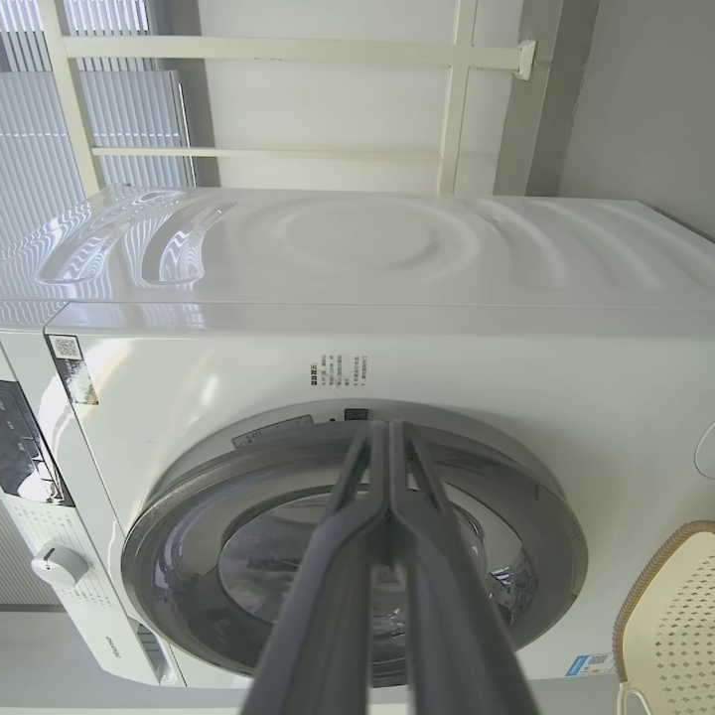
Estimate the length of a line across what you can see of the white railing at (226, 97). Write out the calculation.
Actual size ≈ 75.4 cm
Edge pixels: (59, 97), (465, 97)
Size in the image = 465 - 59 = 406 px
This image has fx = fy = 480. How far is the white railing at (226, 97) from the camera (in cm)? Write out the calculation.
Depth = focal length · actual size / size in the image = 480 · 75.4 / 406 = 89.1 cm
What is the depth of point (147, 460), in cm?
41.0
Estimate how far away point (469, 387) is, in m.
0.377
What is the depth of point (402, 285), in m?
0.412
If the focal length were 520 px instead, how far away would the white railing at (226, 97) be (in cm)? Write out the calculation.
Depth = focal length · actual size / size in the image = 520 · 75.4 / 406 = 96.6 cm
